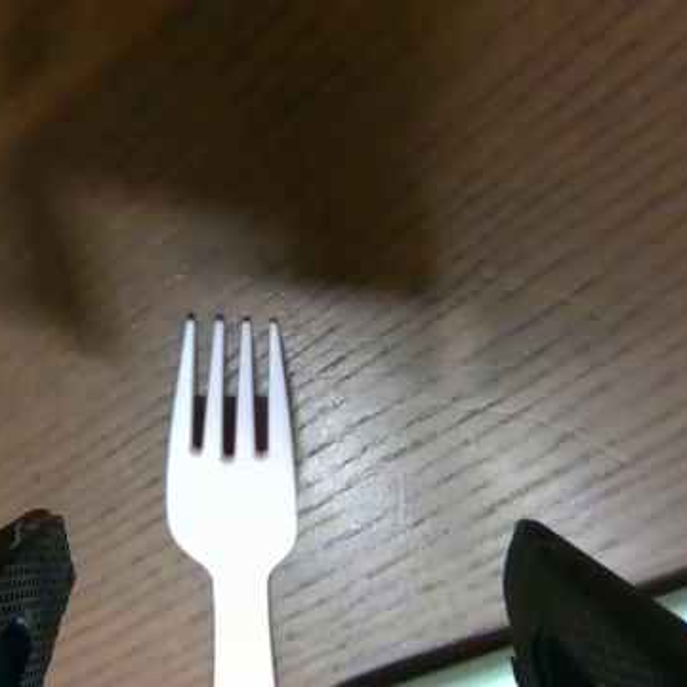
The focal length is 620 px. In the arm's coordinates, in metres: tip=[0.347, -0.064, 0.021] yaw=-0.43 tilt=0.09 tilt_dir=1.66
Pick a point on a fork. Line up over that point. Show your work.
Fork: pixel (231, 493)
Spot straight below the gripper: (284, 480)
Gap right in the picture ≈ -0.010 m
Gap up in the picture ≈ -0.003 m
Picture right, in the arm's axes = (cos(yaw), sin(yaw)) = (cos(-0.43), sin(-0.43)) = (0.909, -0.417)
Picture up, in the arm's axes = (-sin(yaw), cos(yaw)) = (0.417, 0.909)
Move = gap right × picture right + gap up × picture up = -0.010 × (0.909, -0.417) + (-0.003) × (0.417, 0.909) = (-0.010, 0.001) m
New position = tip + move = (0.347, -0.064) + (-0.010, 0.001) = (0.337, -0.063) m
Length of the move = √((-0.010)² + 0.001²) = 0.010 m
Lined up already (within 0.02 m)? 0.010 < 0.02, so yes
